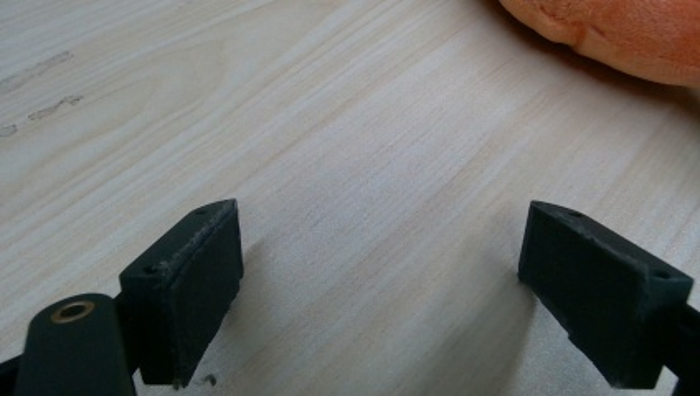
Tell me the distance from the camera to the toy @ (619, 32). Tell me briefly.
Estimated at 4.8 inches.

Tell me the distance from the camera to the spot at (172, 220). Tell me briefly.
Estimated at 4.5 inches.

Tell me the distance from the camera to the spot at (403, 182). Tell me briefly.
Estimated at 4.8 inches.

